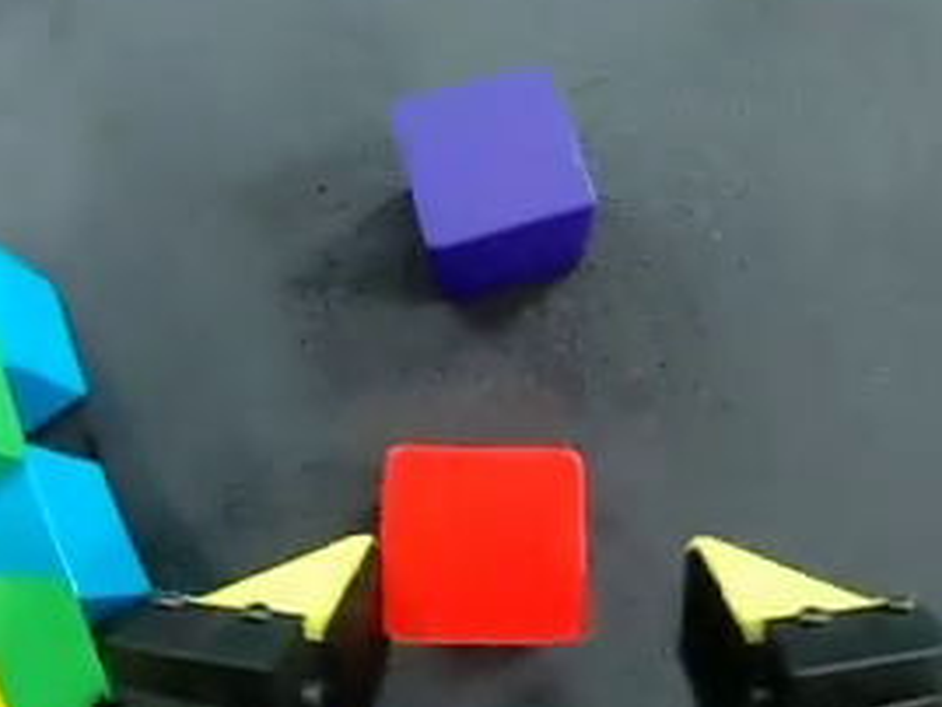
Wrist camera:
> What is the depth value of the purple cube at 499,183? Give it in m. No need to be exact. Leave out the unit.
0.12
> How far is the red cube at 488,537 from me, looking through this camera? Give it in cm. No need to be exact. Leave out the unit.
10
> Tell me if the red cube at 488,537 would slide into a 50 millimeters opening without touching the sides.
yes
